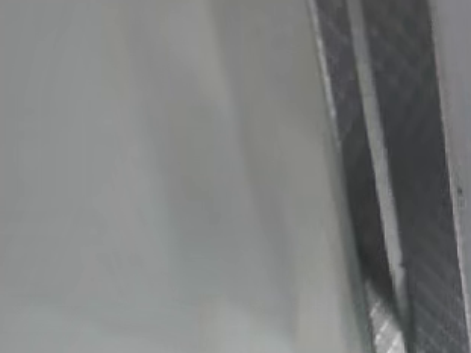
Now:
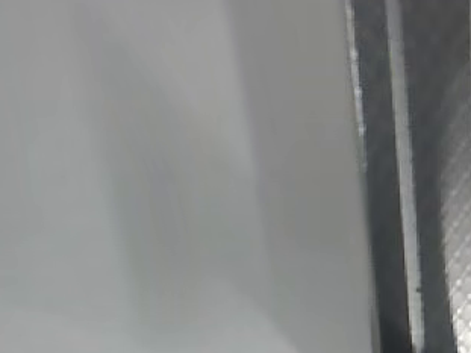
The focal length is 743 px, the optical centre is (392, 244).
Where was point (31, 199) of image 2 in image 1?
[80, 196]
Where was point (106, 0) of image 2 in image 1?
[145, 7]
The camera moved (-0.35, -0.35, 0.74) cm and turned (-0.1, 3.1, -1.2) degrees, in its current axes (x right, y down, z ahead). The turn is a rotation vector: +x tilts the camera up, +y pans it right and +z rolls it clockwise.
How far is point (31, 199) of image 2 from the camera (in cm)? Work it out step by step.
In image 1: (80, 196)
Lens distortion: small
Corrected for the turn = (80, 196) rotated by (0.1, -3.1, 1.2) degrees = (33, 186)
Parallax in y = 186 - 199 = -13 px
Pixels from centre = 186 - 244 = -58 px
Depth = (focal length * move down - pixels from centre * move ahead) / parallax = (743 * (-0.35) - (-58) * 0.74) / (-13) = (-260.05 - (-42.92)) / (-13) = -217.13 / (-13) = 16.7 cm
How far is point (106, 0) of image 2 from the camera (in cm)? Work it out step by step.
In image 1: (145, 7)
Lens distortion: small
Corrected for the turn = (145, 7) rotated by (0.1, -3.1, 1.2) degrees = (105, -5)
Parallax in y = -5 - 0 = -5 px, too small to triangulate
Depth ≈ 15.5 cm
